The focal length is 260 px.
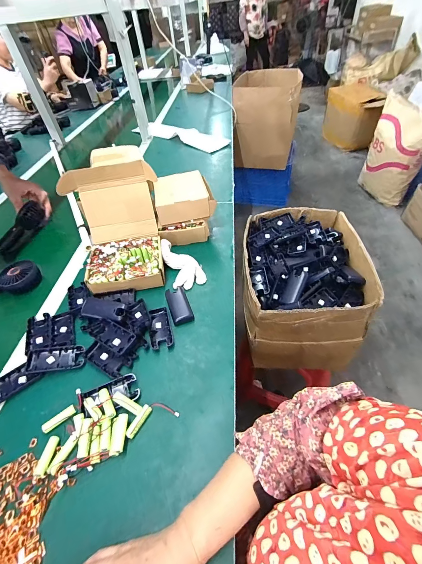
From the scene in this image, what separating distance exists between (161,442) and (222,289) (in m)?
0.323

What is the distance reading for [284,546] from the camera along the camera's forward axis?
248mm

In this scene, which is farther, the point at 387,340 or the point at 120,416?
the point at 387,340

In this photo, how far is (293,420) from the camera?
0.345 m

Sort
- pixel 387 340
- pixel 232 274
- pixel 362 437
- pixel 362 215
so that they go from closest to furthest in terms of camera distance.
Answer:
pixel 362 437
pixel 232 274
pixel 387 340
pixel 362 215

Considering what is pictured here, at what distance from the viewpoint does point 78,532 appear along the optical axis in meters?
0.343

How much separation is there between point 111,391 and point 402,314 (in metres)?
1.380

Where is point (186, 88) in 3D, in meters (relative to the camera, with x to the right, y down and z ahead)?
(-0.193, -1.498, 2.013)

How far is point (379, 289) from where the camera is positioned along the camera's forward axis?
21.69 inches

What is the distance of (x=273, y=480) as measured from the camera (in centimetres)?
32.4

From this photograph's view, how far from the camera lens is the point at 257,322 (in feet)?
1.955

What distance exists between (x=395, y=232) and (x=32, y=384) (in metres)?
1.936

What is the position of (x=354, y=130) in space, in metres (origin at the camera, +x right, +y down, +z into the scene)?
(1.253, -1.316, 2.261)

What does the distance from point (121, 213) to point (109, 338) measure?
31.9cm

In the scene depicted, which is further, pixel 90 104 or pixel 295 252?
pixel 90 104

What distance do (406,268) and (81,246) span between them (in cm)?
165.4

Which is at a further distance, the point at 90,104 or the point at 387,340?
the point at 90,104

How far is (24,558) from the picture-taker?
0.330m

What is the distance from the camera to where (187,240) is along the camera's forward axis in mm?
704

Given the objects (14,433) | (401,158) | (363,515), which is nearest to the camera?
(363,515)

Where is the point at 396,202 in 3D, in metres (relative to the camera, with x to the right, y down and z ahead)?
(1.235, -0.529, 1.727)

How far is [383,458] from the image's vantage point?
0.700ft

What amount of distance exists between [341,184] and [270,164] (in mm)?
677
